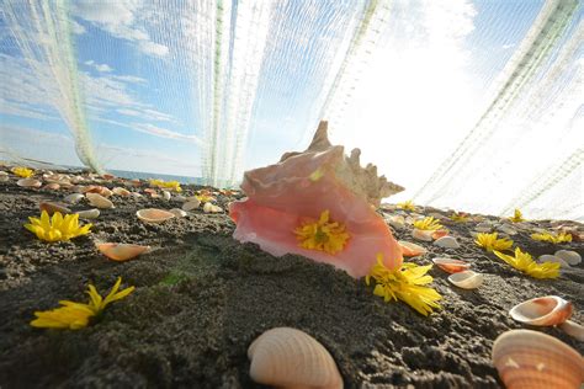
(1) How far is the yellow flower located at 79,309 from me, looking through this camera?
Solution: 8.4 in.
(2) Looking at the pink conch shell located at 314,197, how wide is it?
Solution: 5.9 in.
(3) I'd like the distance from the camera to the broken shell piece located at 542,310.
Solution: 11.8 in.
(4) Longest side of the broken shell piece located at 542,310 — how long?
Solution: 2.1 in.
